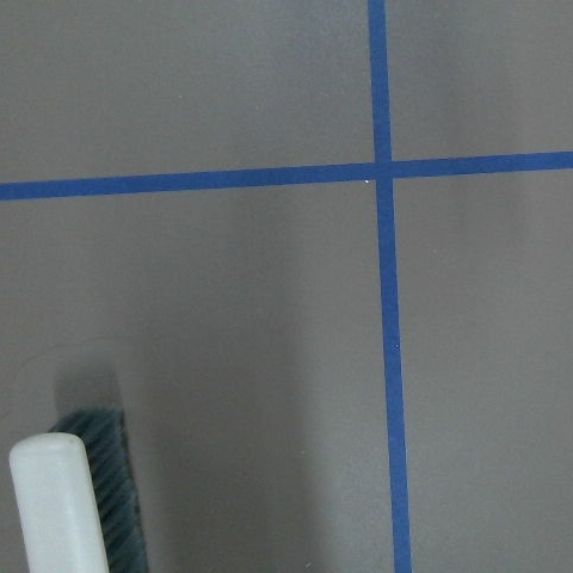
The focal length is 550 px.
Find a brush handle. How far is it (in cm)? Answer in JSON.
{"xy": [49, 462], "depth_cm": 26.9}
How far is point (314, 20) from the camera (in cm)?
31.7
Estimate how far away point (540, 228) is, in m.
0.32
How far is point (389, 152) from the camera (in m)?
0.32
